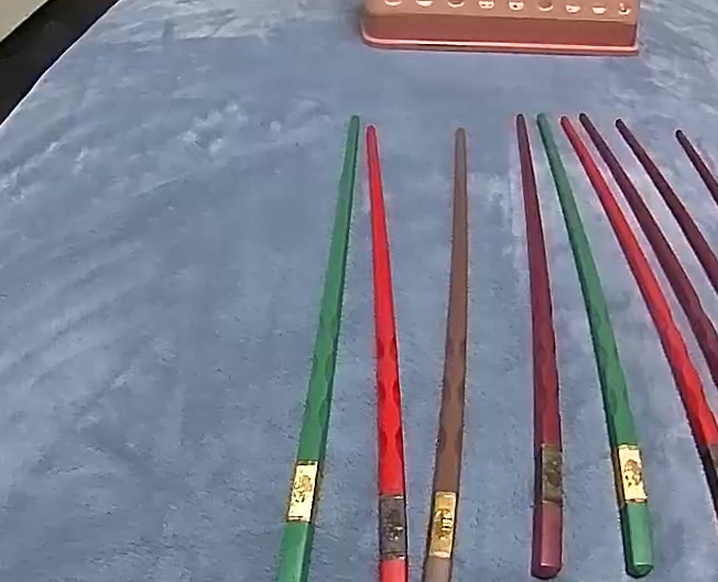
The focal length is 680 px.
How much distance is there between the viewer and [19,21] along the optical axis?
49.7 centimetres

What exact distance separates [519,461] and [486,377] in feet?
0.107

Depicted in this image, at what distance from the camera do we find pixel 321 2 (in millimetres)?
488

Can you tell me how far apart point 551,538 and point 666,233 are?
0.161 m

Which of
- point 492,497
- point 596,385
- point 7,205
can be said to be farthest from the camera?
point 7,205

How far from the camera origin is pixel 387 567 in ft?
0.549

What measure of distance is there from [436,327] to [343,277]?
4.1 cm

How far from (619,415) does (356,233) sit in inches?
4.94

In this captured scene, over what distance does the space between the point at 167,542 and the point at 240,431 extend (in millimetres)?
43

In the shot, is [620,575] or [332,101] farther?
[332,101]

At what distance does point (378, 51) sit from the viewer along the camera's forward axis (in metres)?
0.412

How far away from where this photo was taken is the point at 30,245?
28.3cm

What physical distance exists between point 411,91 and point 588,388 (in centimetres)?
21.1

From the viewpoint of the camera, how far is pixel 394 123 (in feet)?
1.110

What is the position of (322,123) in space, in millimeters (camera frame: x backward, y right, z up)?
(-340, -17, 86)

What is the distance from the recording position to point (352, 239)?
0.885 ft

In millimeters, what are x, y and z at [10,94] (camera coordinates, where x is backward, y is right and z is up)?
(-499, -281, 178)

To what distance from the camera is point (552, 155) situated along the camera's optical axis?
31.2 centimetres

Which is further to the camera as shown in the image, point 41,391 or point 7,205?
point 7,205

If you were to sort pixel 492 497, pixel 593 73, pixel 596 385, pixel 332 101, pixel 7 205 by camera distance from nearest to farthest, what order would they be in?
1. pixel 492 497
2. pixel 596 385
3. pixel 7 205
4. pixel 332 101
5. pixel 593 73

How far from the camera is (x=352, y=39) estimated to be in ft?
1.402

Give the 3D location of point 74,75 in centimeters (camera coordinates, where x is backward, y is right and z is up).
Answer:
(-43.1, -19.1, 15.9)

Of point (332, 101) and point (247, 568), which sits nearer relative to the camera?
point (247, 568)
